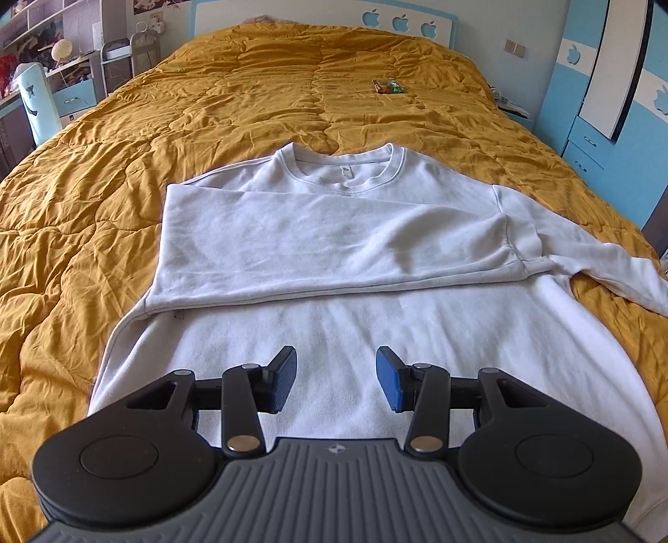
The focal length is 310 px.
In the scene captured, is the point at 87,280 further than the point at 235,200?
No

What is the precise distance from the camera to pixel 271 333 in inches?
9.26

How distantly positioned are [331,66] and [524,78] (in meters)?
1.479

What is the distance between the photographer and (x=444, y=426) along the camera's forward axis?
67 millimetres

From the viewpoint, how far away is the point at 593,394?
193mm

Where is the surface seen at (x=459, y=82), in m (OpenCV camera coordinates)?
(0.587, -0.937, 1.186)

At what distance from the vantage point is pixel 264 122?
22.45 inches

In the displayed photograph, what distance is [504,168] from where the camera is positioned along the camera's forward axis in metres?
0.565

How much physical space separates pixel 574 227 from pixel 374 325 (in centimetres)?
42.9

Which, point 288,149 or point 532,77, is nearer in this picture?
point 288,149

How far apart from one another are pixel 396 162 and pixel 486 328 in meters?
0.302

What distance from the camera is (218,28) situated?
1.264 m

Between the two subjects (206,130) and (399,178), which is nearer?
(399,178)

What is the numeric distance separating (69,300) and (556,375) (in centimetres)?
47.4

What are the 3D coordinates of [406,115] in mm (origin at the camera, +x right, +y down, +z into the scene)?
(165, -388, 650)

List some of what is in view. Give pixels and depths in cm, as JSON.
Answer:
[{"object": "white sweatshirt", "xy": [368, 267], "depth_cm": 29.6}, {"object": "mustard quilt", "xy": [125, 176], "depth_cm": 40.1}]

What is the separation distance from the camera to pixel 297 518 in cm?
4.1

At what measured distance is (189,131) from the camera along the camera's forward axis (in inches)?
21.10
